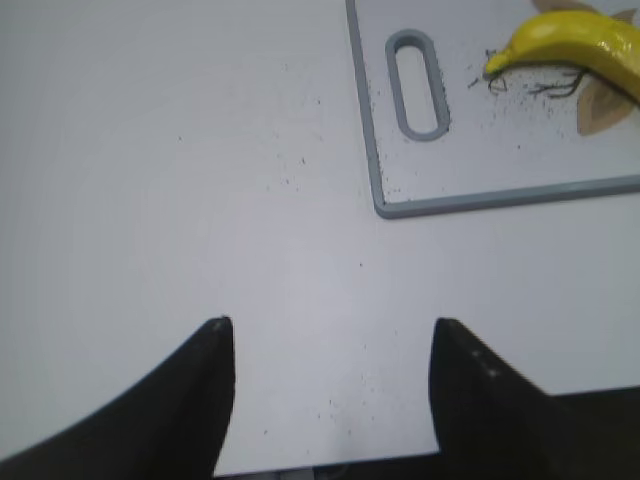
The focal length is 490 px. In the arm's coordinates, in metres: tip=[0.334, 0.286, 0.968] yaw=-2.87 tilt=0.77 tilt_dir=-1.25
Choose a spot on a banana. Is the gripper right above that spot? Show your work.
Banana: at (592, 40)
Where the gripper would land: (339, 410)
Gap right in the image: about 0.187 m
Gap up in the image: about 0.257 m
Image right, in the arm's axes = (cos(yaw), sin(yaw)) = (cos(-2.87), sin(-2.87)) = (-0.963, -0.268)
Image up, in the arm's axes = (-sin(yaw), cos(yaw)) = (0.268, -0.963)
Move = gap right * image right + gap up * image up = 0.187 * (-0.963, -0.268) + 0.257 * (0.268, -0.963) = (-0.111, -0.298) m
New position = tip + move = (0.334, 0.286) + (-0.111, -0.298) = (0.223, -0.012) m
Distance to move = sqrt((-0.111)^2 + (-0.298)^2) = 0.318 m
Lined up (within 0.02 m)? 0.318 >= 0.02, so no
